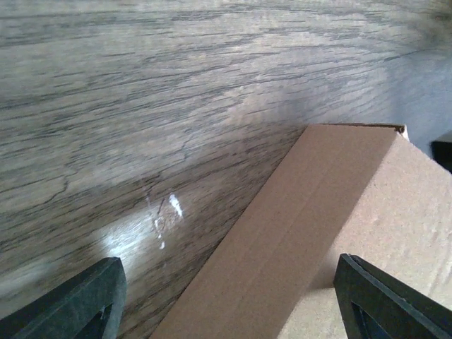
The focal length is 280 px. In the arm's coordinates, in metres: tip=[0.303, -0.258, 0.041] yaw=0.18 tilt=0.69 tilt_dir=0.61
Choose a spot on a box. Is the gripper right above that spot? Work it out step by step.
Box: pixel (354, 190)
Going straight down, the gripper lands at: (184, 241)
Gap right in the picture ≈ 0.049 m
Gap up in the picture ≈ 0.025 m
Picture right, in the arm's axes = (cos(yaw), sin(yaw)) = (cos(0.18), sin(0.18)) = (0.984, 0.179)
Picture up, in the arm's axes = (-sin(yaw), cos(yaw)) = (-0.179, 0.984)
Move = gap right × picture right + gap up × picture up = 0.049 × (0.984, 0.179) + 0.025 × (-0.179, 0.984) = (0.044, 0.033) m
New position = tip + move = (0.303, -0.258) + (0.044, 0.033) = (0.347, -0.225) m
Distance to move = √(0.044² + 0.033²) = 0.055 m
Lined up (within 0.02 m)? 0.055 ≥ 0.02, so no
